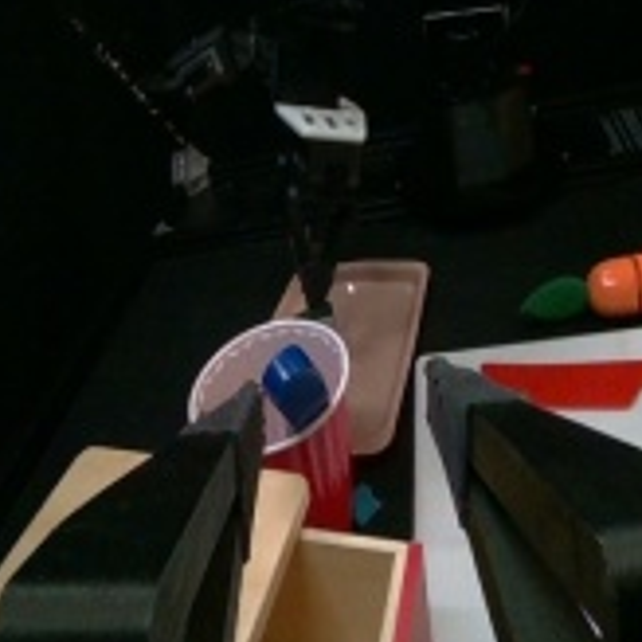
* **farther from viewpoint the surface at [240, 424] vs the surface at [518, 319]:** The surface at [518, 319].
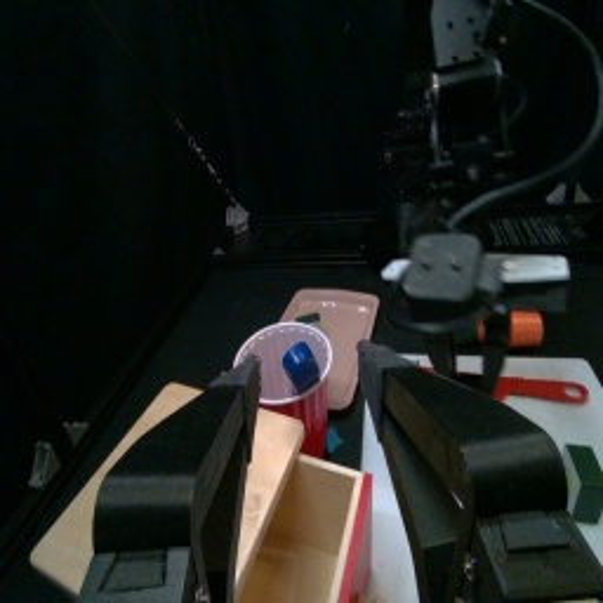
* **farther from viewpoint the surface at [347, 422] vs the surface at [309, 43]:** The surface at [309, 43].
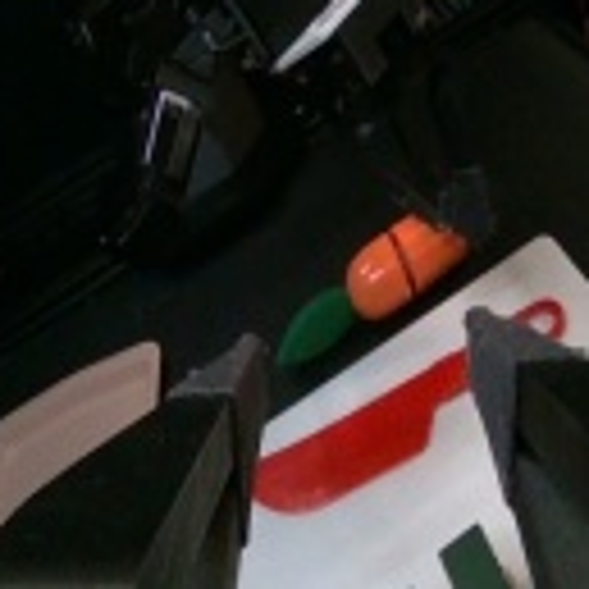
* **farther from viewpoint the surface at [326, 440] vs the surface at [203, 317]:** The surface at [203, 317].
